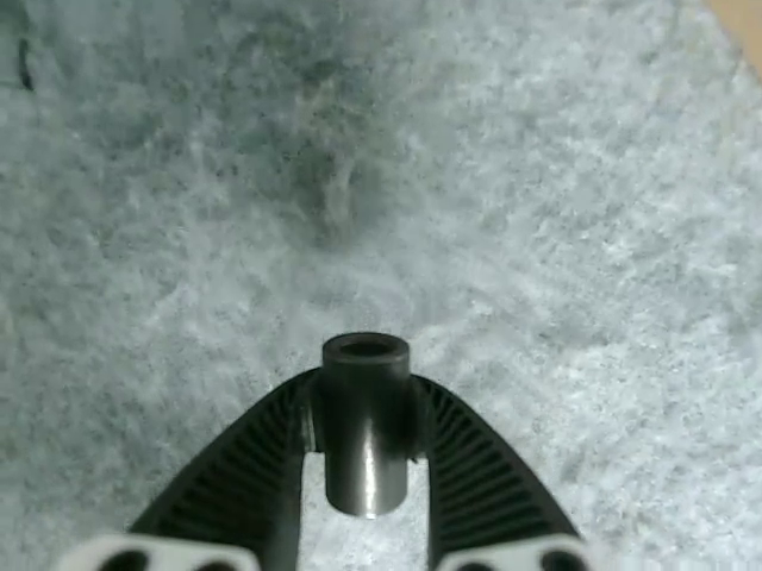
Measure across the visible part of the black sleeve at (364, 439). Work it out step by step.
Physical size ≈ 4.0 cm
Endpoints: (364, 333), (364, 516)
Apparent size = 516 − 333 = 183 px
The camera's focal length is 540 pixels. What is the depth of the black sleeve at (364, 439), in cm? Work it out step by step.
Depth = focal length × physical size ÷ apparent size = 540 × 4.0 ÷ 183 = 11.8 cm
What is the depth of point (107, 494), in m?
0.180
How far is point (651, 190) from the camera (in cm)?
18.3
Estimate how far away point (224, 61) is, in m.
0.166
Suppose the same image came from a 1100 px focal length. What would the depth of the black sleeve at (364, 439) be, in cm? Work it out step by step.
Depth = focal length × physical size ÷ apparent size = 1100 × 4.0 ÷ 183 = 24.0 cm
